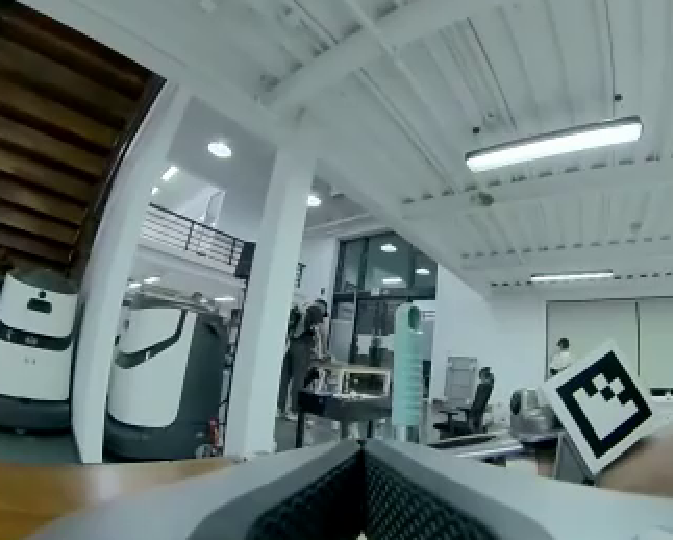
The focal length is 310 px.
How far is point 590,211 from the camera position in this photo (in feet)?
9.166

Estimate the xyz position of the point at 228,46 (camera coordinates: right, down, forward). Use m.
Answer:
(-0.686, -1.394, 1.704)

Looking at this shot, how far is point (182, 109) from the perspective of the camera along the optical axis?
179.2cm

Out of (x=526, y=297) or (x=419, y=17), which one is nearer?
(x=419, y=17)

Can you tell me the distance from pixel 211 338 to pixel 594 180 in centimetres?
323.8

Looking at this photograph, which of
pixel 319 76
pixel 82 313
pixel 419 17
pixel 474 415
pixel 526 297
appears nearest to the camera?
pixel 419 17

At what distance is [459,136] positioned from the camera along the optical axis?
221.6 cm

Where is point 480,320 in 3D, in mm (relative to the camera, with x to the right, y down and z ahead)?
(2861, 984, 5822)

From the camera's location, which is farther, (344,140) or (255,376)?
(344,140)

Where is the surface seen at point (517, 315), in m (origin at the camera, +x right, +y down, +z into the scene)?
(3.409, 0.843, 5.325)

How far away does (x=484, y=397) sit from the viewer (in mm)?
3196

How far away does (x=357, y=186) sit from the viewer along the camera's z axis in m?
2.723

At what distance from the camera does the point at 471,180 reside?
2.756 m

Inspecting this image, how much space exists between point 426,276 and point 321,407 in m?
4.813

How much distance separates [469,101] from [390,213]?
142.7 centimetres

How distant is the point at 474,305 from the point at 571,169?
4157 millimetres

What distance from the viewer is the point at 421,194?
318.6cm

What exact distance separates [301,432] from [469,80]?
268.6 centimetres

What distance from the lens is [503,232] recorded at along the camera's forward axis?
3683 millimetres

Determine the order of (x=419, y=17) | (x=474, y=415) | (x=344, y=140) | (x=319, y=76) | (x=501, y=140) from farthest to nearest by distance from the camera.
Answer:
(x=474, y=415)
(x=344, y=140)
(x=501, y=140)
(x=319, y=76)
(x=419, y=17)

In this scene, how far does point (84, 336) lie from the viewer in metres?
1.688

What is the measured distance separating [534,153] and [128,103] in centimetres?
278.0

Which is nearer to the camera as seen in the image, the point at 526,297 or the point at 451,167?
the point at 451,167
